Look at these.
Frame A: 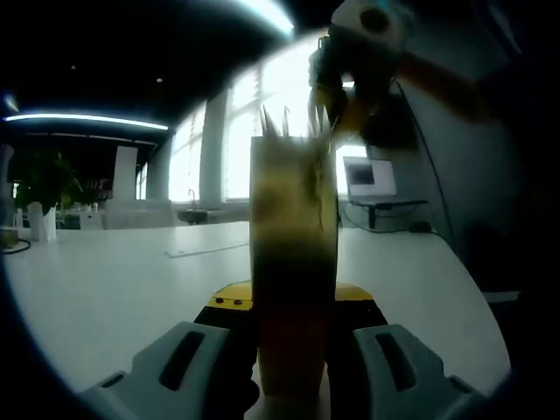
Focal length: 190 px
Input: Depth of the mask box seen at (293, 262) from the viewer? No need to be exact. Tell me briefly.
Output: 0.07 m, roughly.
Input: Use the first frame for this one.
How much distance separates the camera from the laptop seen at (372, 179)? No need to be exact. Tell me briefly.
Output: 0.97 m from the camera.
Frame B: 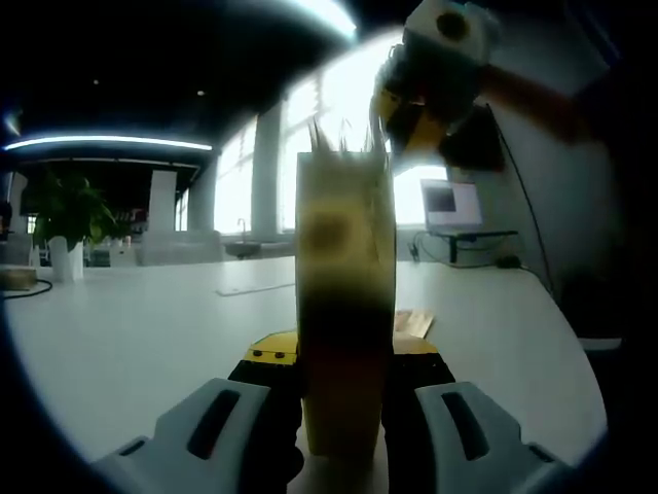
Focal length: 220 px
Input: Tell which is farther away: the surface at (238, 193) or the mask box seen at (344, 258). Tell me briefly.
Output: Farther: the surface at (238, 193)
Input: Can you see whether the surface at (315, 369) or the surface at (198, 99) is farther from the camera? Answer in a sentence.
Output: That would be the surface at (198, 99).
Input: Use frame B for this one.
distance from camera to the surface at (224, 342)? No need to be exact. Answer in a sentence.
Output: That's 0.21 m.
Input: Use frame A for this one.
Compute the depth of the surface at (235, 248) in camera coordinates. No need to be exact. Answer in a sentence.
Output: I'd say 0.52 m.
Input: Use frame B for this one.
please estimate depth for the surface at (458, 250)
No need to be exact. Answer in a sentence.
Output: The surface at (458, 250) sits about 1.01 m away.
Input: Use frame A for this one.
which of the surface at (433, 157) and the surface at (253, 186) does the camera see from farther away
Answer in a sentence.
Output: The more distant is the surface at (433, 157).
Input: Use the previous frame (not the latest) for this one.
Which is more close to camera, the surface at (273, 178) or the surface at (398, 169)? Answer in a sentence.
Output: Pretty sure it's the surface at (273, 178).
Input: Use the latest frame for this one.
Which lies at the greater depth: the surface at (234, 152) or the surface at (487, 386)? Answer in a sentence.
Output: The surface at (234, 152) is farther.
